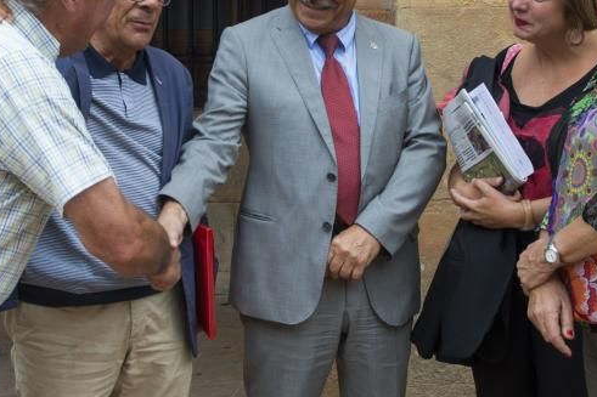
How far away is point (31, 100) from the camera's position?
2594mm

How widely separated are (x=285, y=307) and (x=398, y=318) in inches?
13.1

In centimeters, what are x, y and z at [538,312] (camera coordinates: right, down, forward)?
(58, 28, 322)

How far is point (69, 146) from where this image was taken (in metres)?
2.60

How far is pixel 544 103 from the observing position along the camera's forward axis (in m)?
3.62

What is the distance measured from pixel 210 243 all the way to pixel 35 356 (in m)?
0.53

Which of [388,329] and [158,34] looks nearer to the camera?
[388,329]

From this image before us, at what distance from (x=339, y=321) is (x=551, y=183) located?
27.3 inches

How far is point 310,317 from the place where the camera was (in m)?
3.65

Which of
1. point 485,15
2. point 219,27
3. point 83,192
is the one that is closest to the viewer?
point 83,192

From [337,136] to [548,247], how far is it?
758 mm

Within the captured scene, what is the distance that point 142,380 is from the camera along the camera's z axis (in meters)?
3.52

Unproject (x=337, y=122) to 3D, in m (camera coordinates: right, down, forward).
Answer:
(0.11, -0.21, 3.65)

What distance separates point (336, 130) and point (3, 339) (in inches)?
161

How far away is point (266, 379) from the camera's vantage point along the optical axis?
12.2 feet

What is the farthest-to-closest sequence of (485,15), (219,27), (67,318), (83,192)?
(219,27) → (485,15) → (67,318) → (83,192)

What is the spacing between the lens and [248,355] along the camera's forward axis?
12.4 feet

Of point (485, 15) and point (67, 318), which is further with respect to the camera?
point (485, 15)

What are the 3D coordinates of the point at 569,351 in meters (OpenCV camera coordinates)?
(0.65, 0.37, 3.20)

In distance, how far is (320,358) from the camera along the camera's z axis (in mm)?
3697

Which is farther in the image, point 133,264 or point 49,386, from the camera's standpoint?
point 49,386

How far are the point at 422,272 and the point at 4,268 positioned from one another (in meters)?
2.30

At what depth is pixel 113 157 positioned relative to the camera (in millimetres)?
3430
